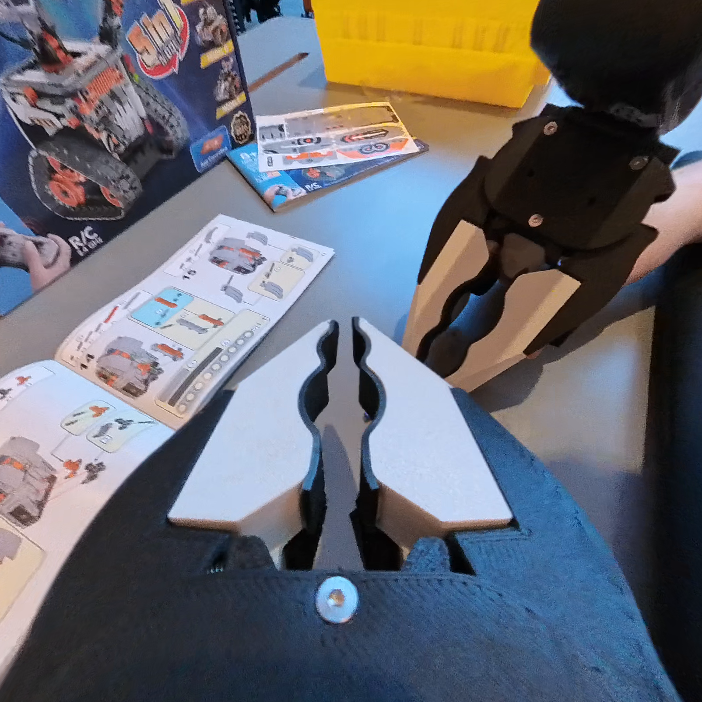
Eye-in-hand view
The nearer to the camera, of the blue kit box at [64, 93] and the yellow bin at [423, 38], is the blue kit box.
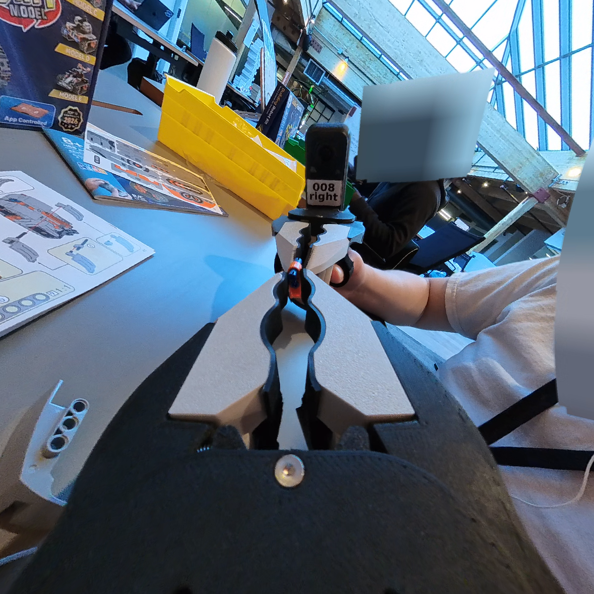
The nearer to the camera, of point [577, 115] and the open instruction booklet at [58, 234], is the open instruction booklet at [58, 234].
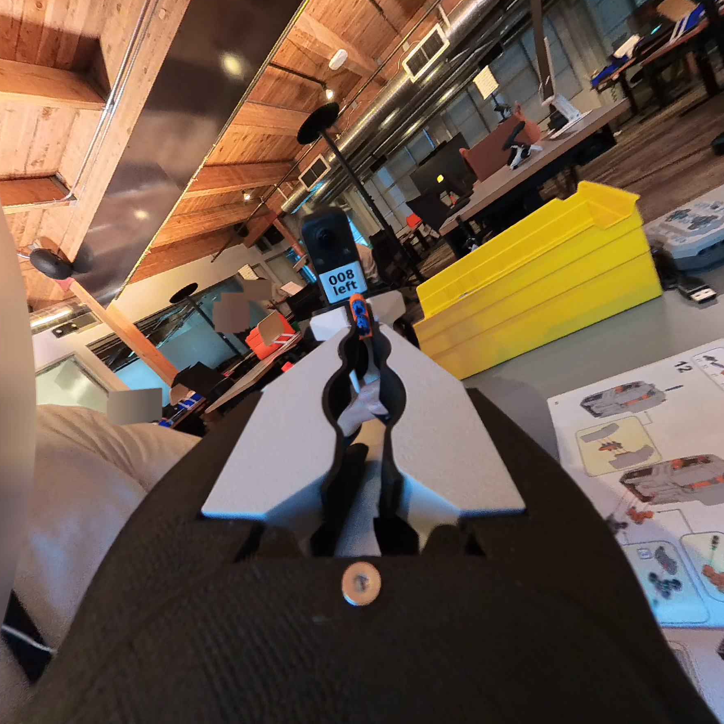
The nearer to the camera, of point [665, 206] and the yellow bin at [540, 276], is the yellow bin at [540, 276].
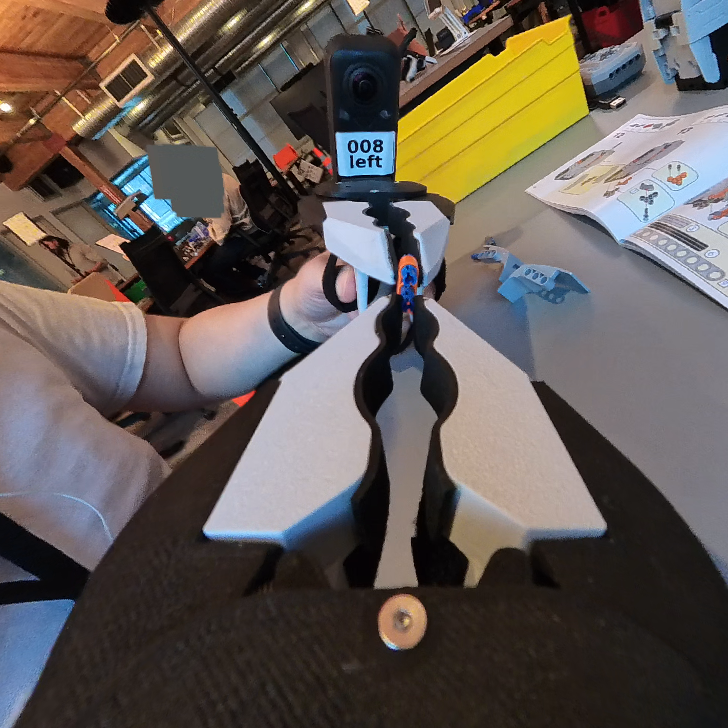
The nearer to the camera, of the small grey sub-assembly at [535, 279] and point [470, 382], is point [470, 382].
